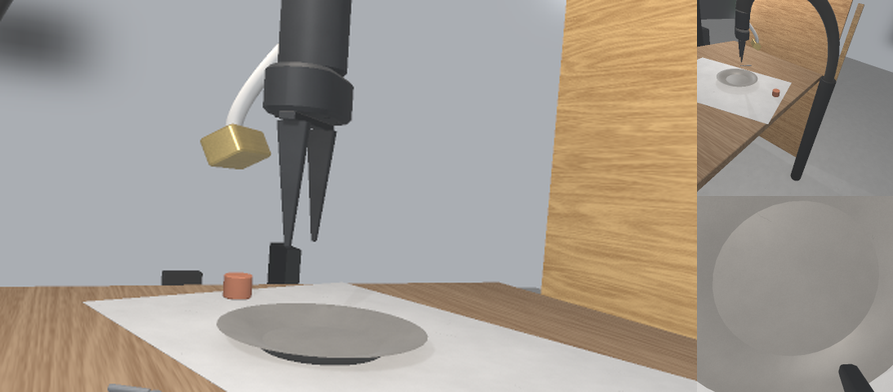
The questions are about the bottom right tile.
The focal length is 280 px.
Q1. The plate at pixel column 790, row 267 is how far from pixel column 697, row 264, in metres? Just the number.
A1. 0.051

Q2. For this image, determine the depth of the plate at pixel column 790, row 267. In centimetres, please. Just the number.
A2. 15.4

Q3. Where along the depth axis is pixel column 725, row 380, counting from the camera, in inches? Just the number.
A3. 6.8

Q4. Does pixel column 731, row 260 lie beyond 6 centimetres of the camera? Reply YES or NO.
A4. YES

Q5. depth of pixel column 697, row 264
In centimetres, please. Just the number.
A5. 14.0

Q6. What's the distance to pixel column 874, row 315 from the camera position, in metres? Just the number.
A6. 0.176

